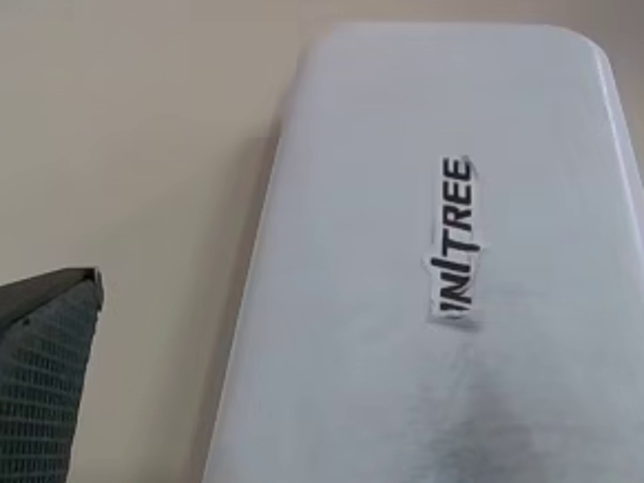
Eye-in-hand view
1. Along the viewing direction, how far away is the white box at <463, 402>? Give it in m. Round it. Number only.
0.13
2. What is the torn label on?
The torn label is on the white object with rounded corners.
3. Distance from the white box at <463, 402> to the point at <554, 116>? Give it in m. Round it. Number only.
0.08
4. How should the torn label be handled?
gently, without peeling it further
5. Give me the range from the camera to the point at <450, 122>. Give it in m. Round it. Number only.
0.18
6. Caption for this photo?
Wrist view of a white, rounded object
